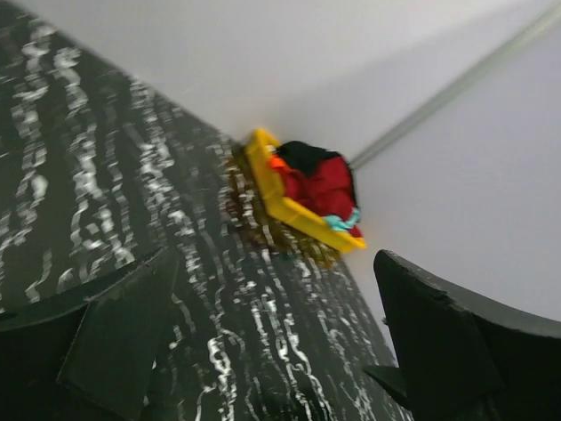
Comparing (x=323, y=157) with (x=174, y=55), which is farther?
(x=323, y=157)

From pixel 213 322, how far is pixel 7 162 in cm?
27.4

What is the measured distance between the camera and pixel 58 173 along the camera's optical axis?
0.373 m

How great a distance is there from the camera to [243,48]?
0.677 metres

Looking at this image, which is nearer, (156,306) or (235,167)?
(156,306)

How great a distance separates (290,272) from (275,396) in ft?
0.854

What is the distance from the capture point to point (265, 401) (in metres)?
0.408

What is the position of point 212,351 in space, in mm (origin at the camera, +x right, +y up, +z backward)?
(-77, -161, -393)

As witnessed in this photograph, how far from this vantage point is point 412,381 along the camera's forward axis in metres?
0.110

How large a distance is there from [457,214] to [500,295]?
21.1cm

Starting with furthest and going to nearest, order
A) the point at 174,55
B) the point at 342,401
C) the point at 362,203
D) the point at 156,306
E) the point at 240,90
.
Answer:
the point at 362,203 → the point at 240,90 → the point at 174,55 → the point at 342,401 → the point at 156,306

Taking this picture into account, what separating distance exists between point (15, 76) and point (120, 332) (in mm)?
455

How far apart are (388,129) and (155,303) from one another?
3.337ft

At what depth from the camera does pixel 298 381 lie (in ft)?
1.577

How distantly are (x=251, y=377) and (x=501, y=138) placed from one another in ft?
2.721

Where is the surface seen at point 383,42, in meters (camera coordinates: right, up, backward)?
(0.232, 0.379, -0.779)

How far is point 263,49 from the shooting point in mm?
693

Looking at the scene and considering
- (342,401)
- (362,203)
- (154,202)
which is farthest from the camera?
(362,203)

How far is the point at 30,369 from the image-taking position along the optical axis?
0.063 metres

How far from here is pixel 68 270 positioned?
31.5 cm

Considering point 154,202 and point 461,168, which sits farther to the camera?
point 461,168

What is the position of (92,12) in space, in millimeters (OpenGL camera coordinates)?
(-294, 311, -540)

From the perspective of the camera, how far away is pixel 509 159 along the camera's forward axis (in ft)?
2.736
